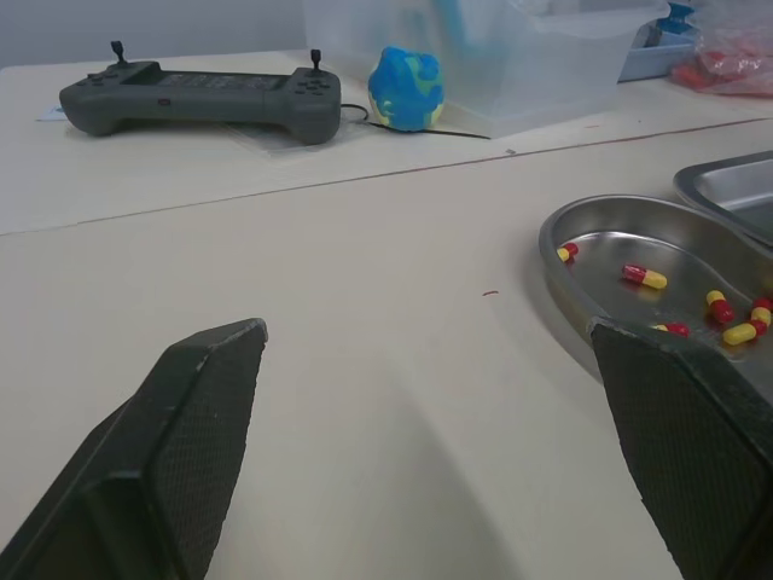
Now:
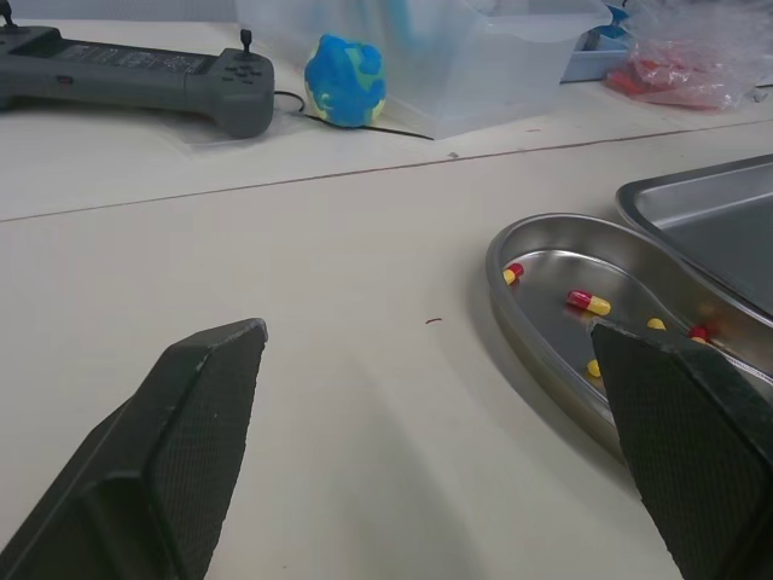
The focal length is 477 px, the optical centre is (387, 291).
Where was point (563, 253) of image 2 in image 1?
[618, 234]
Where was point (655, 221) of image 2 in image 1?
[718, 202]
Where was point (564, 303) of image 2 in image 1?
[619, 279]
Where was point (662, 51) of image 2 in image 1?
[730, 40]
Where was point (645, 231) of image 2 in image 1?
[704, 208]
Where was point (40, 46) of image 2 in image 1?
[144, 77]
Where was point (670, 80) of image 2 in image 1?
[740, 69]
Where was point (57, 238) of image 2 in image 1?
[161, 229]
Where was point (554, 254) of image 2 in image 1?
[609, 235]
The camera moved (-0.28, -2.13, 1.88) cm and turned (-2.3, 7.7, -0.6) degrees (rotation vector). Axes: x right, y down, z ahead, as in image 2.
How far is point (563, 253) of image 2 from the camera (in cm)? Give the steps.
In image 1: (618, 234)
Lens distortion: small
Without the rotation = (618, 234) rotated by (2.3, -7.7, 0.6) degrees = (545, 220)
Disparity in y = 220 − 253 = -33 px
Pixels from centre = 220 − 291 = -71 px
Depth = (focal length × move down − pixels from centre × move ahead) / disparity = (477 × (-2.13) − (-71) × 1.88) / (-33) = (-1016.01 − (-133.48)) / (-33) = -882.53 / (-33) = 26.7 cm
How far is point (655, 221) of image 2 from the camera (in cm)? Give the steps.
In image 1: (718, 202)
Lens distortion: small
Without the rotation = (718, 202) rotated by (2.3, -7.7, 0.6) degrees = (634, 193)
Disparity in y = 193 − 221 = -28 px
Pixels from centre = 193 − 291 = -98 px
Depth = (focal length × move down − pixels from centre × move ahead) / disparity = (477 × (-2.13) − (-98) × 1.88) / (-28) = (-1016.01 − (-184.24)) / (-28) = -831.77 / (-28) = 29.7 cm
